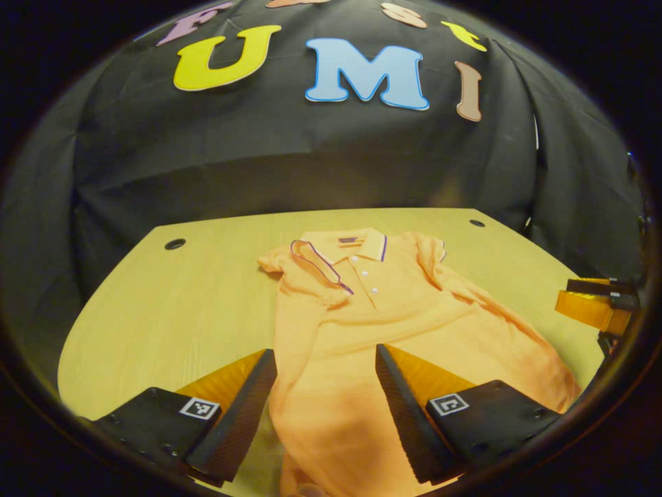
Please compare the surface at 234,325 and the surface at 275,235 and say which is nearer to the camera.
surface at 234,325
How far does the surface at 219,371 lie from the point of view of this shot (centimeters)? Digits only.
9.4
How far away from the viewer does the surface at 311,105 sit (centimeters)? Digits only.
53.0
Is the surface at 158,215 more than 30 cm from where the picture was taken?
yes
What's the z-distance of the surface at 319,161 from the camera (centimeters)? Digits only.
61.6
